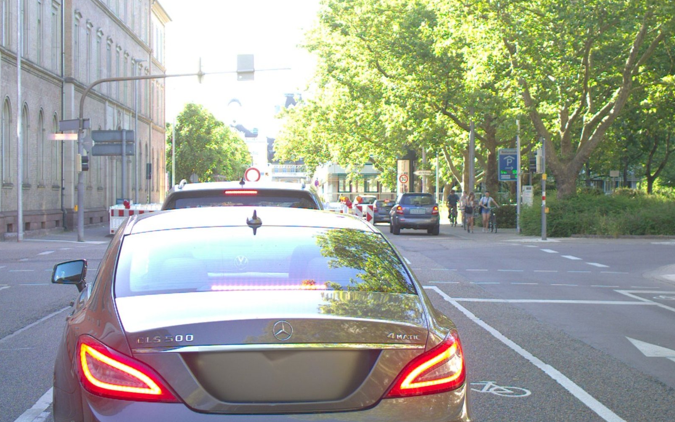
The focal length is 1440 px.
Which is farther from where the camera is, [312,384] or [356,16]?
[356,16]

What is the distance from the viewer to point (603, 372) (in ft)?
41.1

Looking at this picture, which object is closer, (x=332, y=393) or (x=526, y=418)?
(x=332, y=393)

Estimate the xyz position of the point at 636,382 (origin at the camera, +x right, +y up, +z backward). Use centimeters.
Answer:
(247, -141, -1198)

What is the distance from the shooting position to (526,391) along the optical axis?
36.8ft

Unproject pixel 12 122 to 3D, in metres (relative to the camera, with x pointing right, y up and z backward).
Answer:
(-10.01, 2.71, -44.22)

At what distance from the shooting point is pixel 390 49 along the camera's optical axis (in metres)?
70.5

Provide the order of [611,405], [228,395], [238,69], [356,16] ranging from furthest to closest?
[356,16], [238,69], [611,405], [228,395]

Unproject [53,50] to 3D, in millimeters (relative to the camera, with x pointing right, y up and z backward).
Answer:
(-10372, 5812, -52523)

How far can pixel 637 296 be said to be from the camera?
73.8 ft

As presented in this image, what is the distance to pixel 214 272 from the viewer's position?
6.29 metres

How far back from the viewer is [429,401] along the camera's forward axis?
19.0 ft

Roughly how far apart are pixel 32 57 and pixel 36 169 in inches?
134

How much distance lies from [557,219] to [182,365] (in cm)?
4522

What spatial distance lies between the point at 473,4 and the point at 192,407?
4533cm

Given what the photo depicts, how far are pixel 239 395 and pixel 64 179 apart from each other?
49.3 meters

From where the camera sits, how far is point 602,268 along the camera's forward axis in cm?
2990

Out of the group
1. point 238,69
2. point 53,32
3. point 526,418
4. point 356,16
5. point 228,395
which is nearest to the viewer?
point 228,395

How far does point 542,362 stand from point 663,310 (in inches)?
286

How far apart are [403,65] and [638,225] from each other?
21503 millimetres

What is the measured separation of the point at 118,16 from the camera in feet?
219

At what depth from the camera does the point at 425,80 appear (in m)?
66.2
